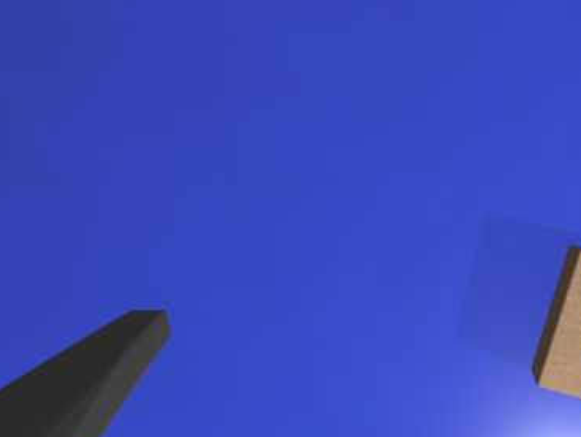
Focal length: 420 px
Query: Please determine how far apart the spot at pixel [279, 436] and the spot at pixel [62, 70] are. Answer in centimeters. Leave out the unit.
Result: 33
Query: Please determine how far apart the spot at pixel [211, 366] and the spot at pixel [159, 106] are. Answer in centimeters. Leave out the unit.
Result: 20
Query: Please determine how far apart the spot at pixel [247, 361] and the spot at pixel [49, 105] are. Answer in centimeters. Leave out the unit.
Result: 25
